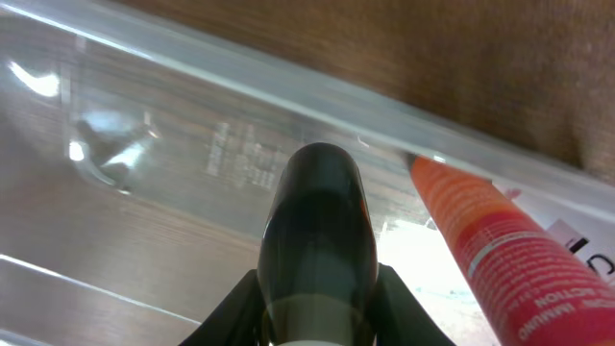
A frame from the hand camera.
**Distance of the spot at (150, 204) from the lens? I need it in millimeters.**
Roughly 207 millimeters.

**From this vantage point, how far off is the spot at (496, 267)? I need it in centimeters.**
Roughly 8 centimeters.

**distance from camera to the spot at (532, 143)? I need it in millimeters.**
Roughly 165 millimeters.

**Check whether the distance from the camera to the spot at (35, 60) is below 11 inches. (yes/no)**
Yes.

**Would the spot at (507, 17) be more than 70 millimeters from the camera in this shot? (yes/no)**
Yes.

